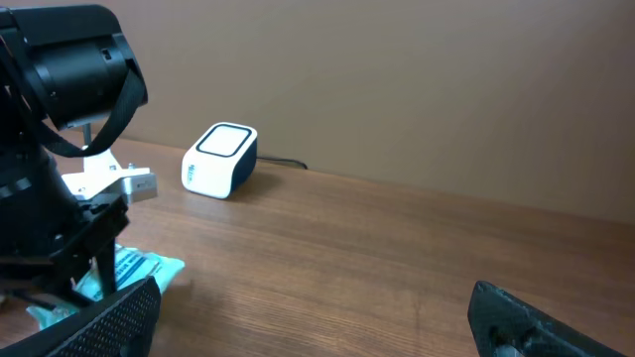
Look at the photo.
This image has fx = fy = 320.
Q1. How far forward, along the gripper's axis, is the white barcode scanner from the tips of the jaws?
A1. roughly 38.8 centimetres

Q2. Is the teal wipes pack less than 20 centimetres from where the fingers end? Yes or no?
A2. no

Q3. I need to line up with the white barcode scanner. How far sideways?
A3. left by 14.8 centimetres

